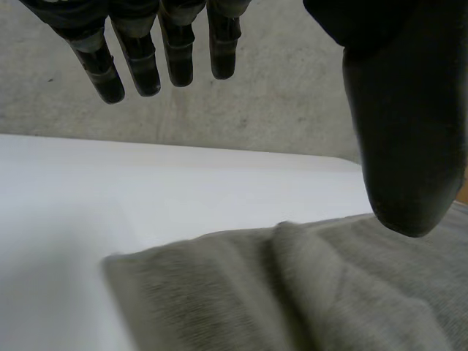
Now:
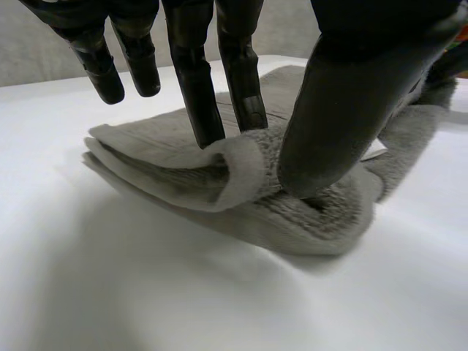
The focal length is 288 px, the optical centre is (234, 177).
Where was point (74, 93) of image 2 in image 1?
[192, 168]
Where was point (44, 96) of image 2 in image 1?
[167, 164]
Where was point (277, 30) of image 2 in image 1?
[351, 139]
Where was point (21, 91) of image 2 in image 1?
[142, 152]
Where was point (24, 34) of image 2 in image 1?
[157, 104]
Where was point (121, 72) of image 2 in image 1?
[217, 149]
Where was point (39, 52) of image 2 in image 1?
[161, 119]
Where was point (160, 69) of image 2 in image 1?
[250, 153]
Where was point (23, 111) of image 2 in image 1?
[160, 180]
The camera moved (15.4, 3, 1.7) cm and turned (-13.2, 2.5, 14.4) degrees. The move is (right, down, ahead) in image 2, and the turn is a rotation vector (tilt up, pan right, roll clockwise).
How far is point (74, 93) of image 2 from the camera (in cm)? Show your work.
Match in image 1: (192, 168)
Lens distortion: small
With the camera's turn undone = (192, 168) rotated by (13.2, -2.5, -14.4) degrees = (168, 113)
Disparity in x = 168 - 74 = 94 px
Pixels from centre = 168 - 234 = -66 px
Depth = (focal length * move right - pixels from centre * move ahead) / disparity = (288 * 15.4 - (-66) * 1.7) / 94 = (4435.2 - (-112.2)) / 94 = 4547.4 / 94 = 48.4 cm
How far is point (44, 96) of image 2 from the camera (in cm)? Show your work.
Match in image 1: (167, 164)
Lens distortion: small
With the camera's turn undone = (167, 164) rotated by (13.2, -2.5, -14.4) degrees = (142, 116)
Disparity in x = 142 - 44 = 98 px
Pixels from centre = 142 - 234 = -92 px
Depth = (focal length * move right - pixels from centre * move ahead) / disparity = (288 * 15.4 - (-92) * 1.7) / 98 = (4435.2 - (-156.4)) / 98 = 4591.6 / 98 = 46.9 cm
